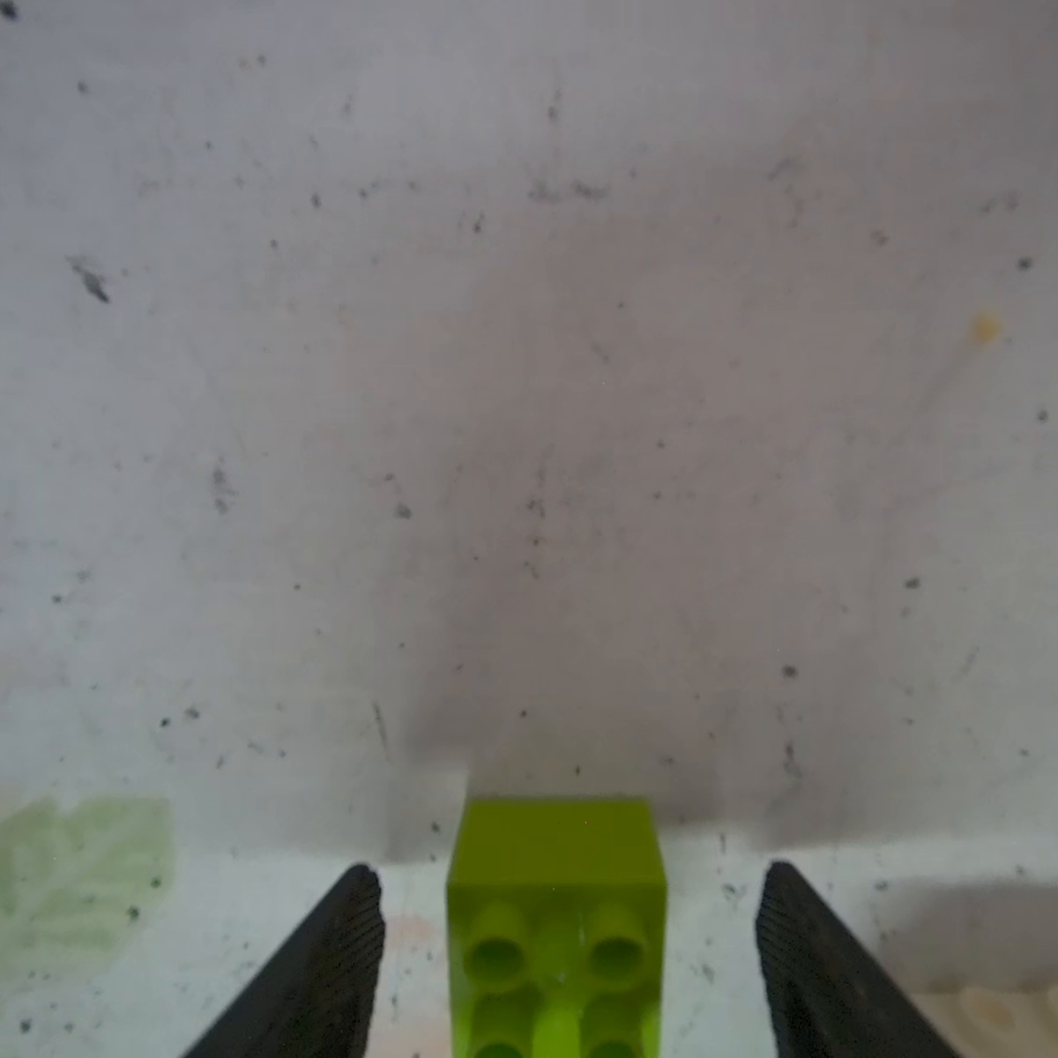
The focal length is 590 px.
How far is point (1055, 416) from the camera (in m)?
0.090
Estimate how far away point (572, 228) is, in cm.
8.4
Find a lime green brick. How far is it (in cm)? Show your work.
Location: (559, 883)
Edges: (448, 928), (664, 928)
Apparent size = 664 - 448 = 216 px
Real size ≈ 3.0 cm
Depth = focal length · real size / apparent size = 590 · 3.0 / 216 = 8.2 cm
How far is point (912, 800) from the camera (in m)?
0.104
